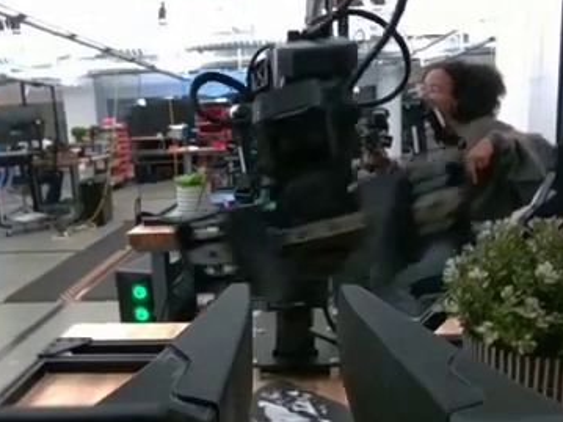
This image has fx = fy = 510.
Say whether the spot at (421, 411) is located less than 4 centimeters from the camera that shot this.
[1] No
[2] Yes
[1]
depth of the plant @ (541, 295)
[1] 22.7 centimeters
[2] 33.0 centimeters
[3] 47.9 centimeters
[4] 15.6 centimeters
[3]
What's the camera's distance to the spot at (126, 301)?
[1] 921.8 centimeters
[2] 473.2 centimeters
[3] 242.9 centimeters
[3]
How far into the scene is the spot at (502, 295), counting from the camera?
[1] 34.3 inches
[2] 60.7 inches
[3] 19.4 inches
[3]
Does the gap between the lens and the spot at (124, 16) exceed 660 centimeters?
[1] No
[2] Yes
[1]
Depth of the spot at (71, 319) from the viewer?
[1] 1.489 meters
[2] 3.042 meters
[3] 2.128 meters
[2]
